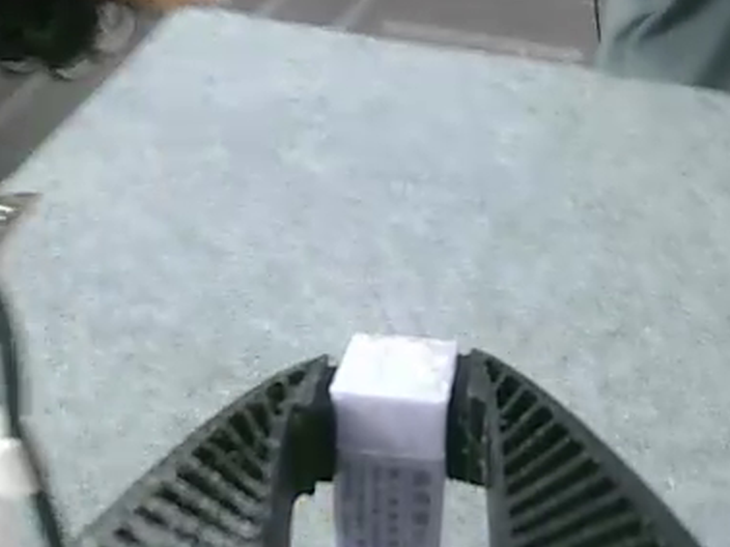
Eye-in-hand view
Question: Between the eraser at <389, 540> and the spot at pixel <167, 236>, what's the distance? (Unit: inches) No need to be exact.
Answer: Around 18 in.

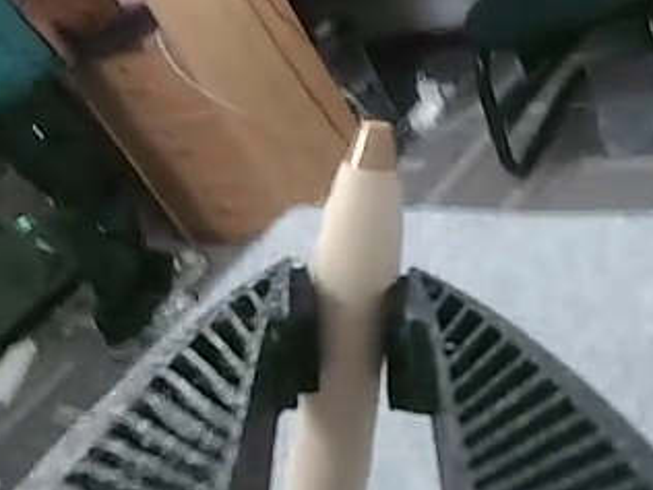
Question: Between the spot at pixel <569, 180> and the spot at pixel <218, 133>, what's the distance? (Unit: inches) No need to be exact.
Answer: Around 29 in.

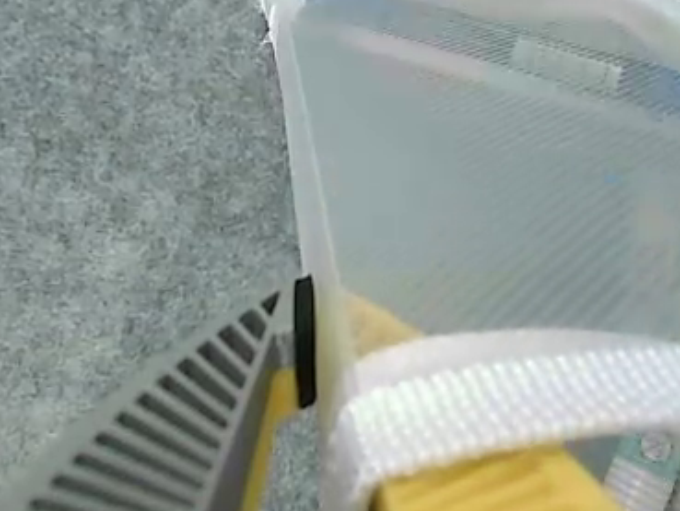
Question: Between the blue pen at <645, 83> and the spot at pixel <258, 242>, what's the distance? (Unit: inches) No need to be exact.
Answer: Around 5 in.

